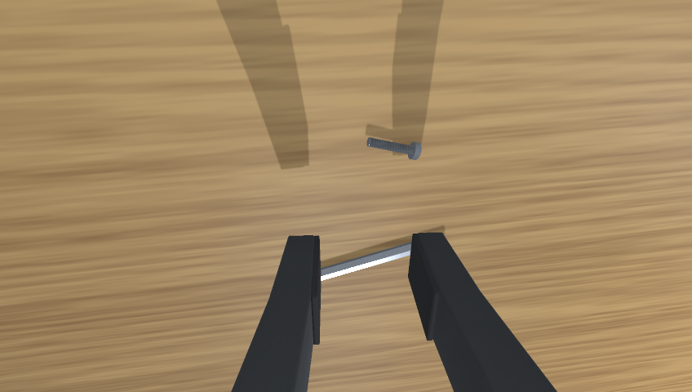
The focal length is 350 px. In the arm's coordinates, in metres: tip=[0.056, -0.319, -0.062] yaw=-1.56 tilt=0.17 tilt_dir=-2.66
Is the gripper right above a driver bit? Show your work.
Driver bit: pixel (365, 260)
Going straight down, the gripper lands at: (353, 204)
Error right in the picture ≈ 0.005 m
Error up in the picture ≈ -0.026 m
Picture right, in the arm's axes = (cos(yaw), sin(yaw)) = (cos(-1.56), sin(-1.56)) = (0.011, -1.000)
Picture up, in the arm's axes = (-sin(yaw), cos(yaw)) = (1.000, 0.011)
Move = error right × picture right + error up × picture up = 0.005 × (0.011, -1.000) + (-0.026) × (1.000, 0.011) = (-0.026, -0.005) m
New position = tip + move = (0.056, -0.319) + (-0.026, -0.005) = (0.030, -0.324) m
Distance to move = √((-0.026)² + (-0.005)²) = 0.026 m
Lined up (within 0.02 m)? 0.026 ≥ 0.02, so no
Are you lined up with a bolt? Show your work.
Bolt: pixel (397, 147)
Going straight down, the gripper lands at: (353, 204)
Error right in the picture ≈ 0.012 m
Error up in the picture ≈ 0.025 m
Picture right, in the arm's axes = (cos(yaw), sin(yaw)) = (cos(-1.56), sin(-1.56)) = (0.011, -1.000)
Picture up, in the arm's axes = (-sin(yaw), cos(yaw)) = (1.000, 0.011)
Move = error right × picture right + error up × picture up = 0.012 × (0.011, -1.000) + 0.025 × (1.000, 0.011) = (0.025, -0.012) m
New position = tip + move = (0.056, -0.319) + (0.025, -0.012) = (0.081, -0.331) m
Distance to move = √(0.025² + (-0.012)²) = 0.028 m
Lined up (within 0.02 m)? 0.028 ≥ 0.02, so no
